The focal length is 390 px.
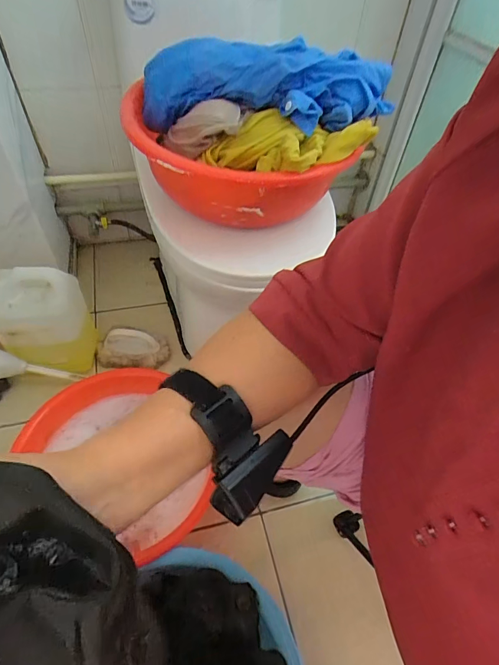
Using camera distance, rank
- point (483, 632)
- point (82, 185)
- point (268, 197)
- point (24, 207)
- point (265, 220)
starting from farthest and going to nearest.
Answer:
point (82, 185) > point (24, 207) > point (265, 220) > point (268, 197) > point (483, 632)

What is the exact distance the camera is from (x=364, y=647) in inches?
25.85

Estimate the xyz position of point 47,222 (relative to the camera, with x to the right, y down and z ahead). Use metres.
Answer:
(-0.551, -0.300, 1.052)

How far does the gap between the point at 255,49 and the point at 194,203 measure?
0.211 meters

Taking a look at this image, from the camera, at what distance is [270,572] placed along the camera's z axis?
0.619 meters

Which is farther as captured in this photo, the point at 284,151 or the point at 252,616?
the point at 252,616

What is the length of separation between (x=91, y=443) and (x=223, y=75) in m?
0.503

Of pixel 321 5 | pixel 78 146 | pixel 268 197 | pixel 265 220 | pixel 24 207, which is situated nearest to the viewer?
pixel 268 197

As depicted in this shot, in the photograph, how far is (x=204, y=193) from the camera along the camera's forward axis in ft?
1.792

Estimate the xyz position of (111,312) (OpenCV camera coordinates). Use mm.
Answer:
(-398, -57, 1114)

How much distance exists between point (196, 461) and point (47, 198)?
1.055 meters

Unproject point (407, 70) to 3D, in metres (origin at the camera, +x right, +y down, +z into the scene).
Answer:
(0.397, -0.660, 0.970)

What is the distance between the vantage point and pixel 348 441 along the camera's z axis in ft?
1.308

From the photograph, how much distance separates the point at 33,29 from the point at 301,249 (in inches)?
23.05

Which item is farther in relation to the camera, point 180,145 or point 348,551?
point 348,551

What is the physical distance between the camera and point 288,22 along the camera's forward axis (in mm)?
783

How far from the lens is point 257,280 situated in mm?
601

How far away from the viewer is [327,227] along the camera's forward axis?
0.716m

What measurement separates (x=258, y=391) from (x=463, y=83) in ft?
3.413

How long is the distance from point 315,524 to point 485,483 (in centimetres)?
61.4

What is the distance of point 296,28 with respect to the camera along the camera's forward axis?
2.761ft

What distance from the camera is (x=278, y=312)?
0.309m

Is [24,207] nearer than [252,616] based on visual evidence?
No
